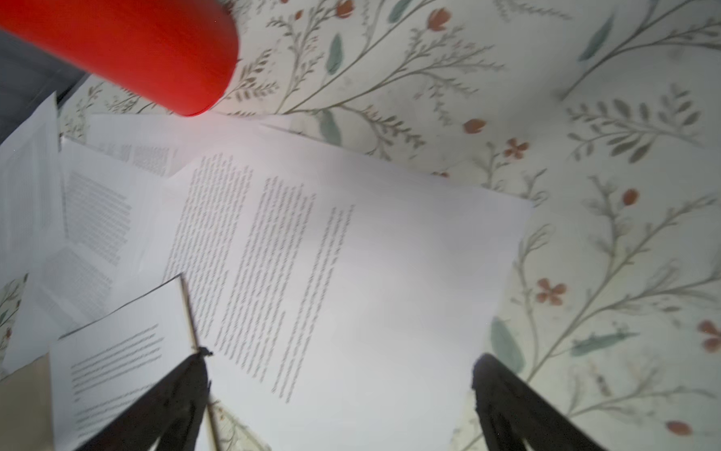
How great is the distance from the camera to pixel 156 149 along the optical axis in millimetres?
264

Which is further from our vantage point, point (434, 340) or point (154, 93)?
point (154, 93)

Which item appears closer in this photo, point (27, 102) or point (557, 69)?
point (557, 69)

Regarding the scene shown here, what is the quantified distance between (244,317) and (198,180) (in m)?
0.126

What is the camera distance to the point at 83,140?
1.018 feet

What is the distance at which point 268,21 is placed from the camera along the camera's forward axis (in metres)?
0.228

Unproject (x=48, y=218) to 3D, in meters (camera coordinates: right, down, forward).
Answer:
(-0.404, -0.008, 0.323)

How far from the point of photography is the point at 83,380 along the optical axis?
27.4 cm

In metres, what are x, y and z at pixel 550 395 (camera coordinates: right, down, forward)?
(0.097, 0.081, 0.150)

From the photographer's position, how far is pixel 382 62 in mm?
191

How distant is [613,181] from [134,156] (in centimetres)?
39.8

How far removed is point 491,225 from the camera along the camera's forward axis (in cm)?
16.3

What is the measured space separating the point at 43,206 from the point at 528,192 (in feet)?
1.780

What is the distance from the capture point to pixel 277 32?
22.3 centimetres

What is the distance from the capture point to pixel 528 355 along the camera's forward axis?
0.154m

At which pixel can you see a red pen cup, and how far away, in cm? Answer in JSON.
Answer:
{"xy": [136, 41], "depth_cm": 17.2}

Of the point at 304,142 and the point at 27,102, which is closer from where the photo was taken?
the point at 304,142

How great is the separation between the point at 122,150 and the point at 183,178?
0.352ft
